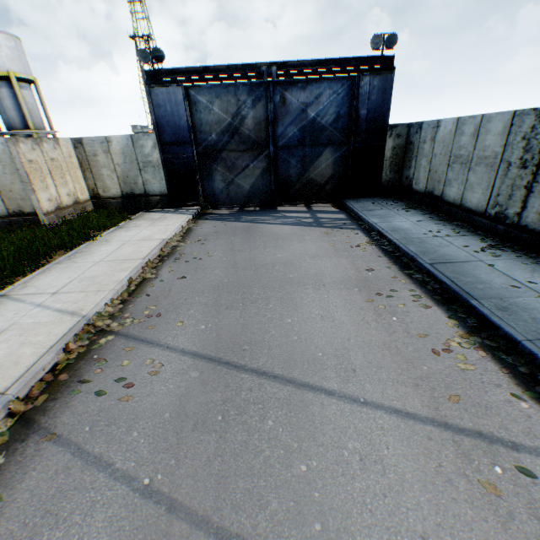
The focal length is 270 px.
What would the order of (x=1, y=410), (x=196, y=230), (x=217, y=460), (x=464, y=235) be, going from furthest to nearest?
(x=196, y=230), (x=464, y=235), (x=1, y=410), (x=217, y=460)

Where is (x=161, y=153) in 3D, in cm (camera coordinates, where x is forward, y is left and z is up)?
(1334, 536, 577)

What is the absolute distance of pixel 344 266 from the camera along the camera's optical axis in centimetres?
746

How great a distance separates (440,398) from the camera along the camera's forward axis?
3.63m

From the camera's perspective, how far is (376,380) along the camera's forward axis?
13.0 ft

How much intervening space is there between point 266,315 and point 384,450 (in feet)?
10.0

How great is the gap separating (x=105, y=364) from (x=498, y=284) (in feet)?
25.8

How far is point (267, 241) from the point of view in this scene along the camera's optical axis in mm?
9570

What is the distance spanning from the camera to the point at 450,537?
2391 millimetres

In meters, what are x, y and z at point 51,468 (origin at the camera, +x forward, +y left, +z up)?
(3.08, 2.49, -2.27)

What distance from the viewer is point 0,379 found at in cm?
408

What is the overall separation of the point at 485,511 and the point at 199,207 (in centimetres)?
1438

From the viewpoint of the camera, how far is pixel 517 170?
739 centimetres

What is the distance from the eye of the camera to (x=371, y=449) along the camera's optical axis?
3090mm

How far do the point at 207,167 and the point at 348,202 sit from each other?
7.40 meters

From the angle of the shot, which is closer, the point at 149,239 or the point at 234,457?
the point at 234,457

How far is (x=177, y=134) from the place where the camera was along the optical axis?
13.0m

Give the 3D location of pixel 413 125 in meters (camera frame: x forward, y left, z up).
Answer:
(12.46, -6.64, 6.68)

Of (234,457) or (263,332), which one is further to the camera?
(263,332)

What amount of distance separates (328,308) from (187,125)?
460 inches

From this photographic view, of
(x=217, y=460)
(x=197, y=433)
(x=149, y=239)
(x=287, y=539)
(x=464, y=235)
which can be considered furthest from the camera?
(x=149, y=239)

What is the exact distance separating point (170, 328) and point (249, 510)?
134 inches

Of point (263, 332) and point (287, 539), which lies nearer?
point (287, 539)
